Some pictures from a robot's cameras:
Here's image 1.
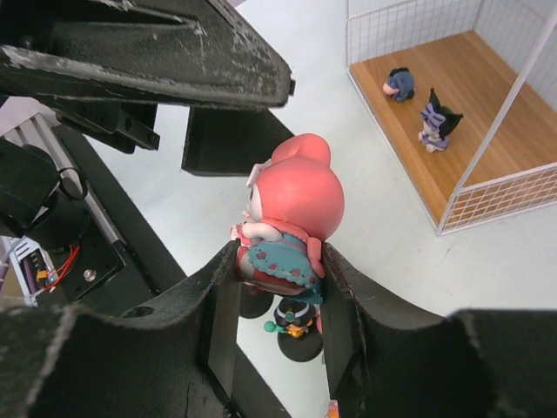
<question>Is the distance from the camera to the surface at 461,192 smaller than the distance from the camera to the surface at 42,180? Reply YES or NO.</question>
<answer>YES.</answer>
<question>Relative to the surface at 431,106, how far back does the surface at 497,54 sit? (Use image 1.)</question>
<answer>3.8 inches.</answer>
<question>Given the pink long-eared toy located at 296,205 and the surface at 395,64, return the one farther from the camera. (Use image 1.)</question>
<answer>The surface at 395,64.</answer>
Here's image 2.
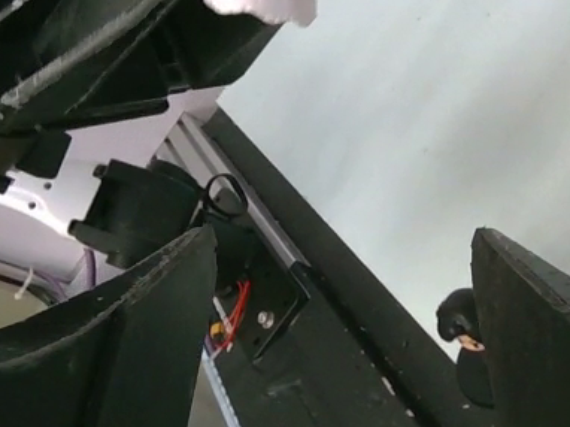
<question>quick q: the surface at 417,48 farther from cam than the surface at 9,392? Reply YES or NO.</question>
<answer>YES.</answer>
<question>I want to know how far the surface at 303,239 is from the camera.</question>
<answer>20.3 inches.</answer>
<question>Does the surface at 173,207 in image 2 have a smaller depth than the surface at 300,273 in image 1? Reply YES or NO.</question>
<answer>NO.</answer>
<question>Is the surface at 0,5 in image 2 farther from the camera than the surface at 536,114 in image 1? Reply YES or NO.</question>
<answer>NO.</answer>
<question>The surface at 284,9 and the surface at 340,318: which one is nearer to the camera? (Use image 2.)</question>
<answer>The surface at 284,9.</answer>
